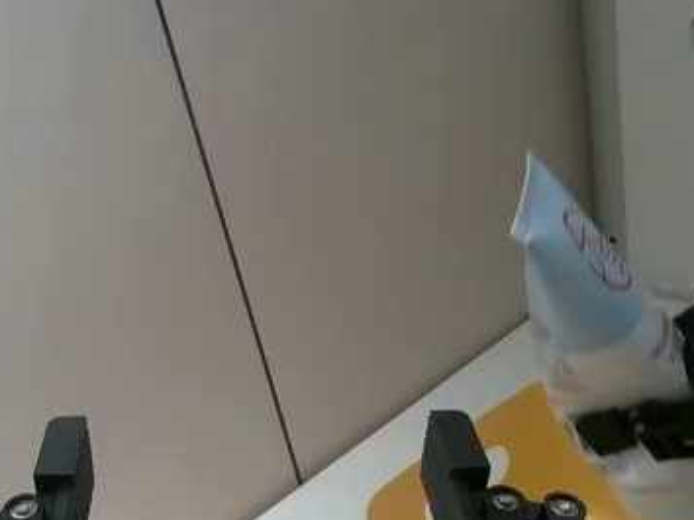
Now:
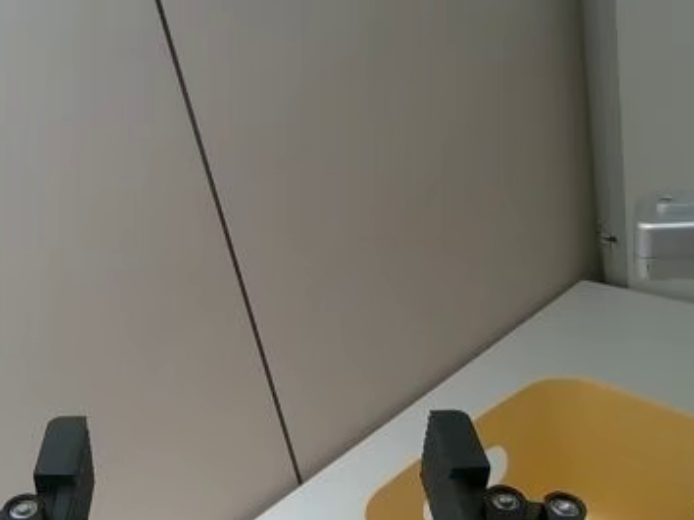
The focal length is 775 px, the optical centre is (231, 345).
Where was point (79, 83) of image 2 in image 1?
[79, 84]
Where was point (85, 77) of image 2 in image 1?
[85, 78]
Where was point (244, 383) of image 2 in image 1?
[244, 383]
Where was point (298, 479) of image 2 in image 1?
[299, 480]
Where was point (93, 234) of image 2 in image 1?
[93, 234]
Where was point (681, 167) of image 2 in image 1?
[680, 168]
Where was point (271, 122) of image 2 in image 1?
[271, 123]
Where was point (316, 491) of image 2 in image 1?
[316, 491]
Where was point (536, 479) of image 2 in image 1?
[536, 479]
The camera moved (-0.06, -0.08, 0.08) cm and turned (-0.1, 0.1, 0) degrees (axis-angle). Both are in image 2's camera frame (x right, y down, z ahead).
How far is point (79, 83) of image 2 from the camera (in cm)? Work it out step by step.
Same point in image 1: (79, 84)
Lens distortion: small
With the camera's turn undone = (79, 84) rotated by (0.1, -0.1, 0) degrees = (78, 82)
Shift in x = 78 - 79 = -1 px, too small to triangulate
Depth by eye ≈ 48.2 cm
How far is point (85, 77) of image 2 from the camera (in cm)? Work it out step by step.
Same point in image 1: (85, 78)
Lens distortion: small
With the camera's turn undone = (85, 78) rotated by (0.1, -0.1, 0) degrees = (84, 76)
Shift in x = 84 - 85 = -1 px, too small to triangulate
Depth by eye ≈ 48.3 cm
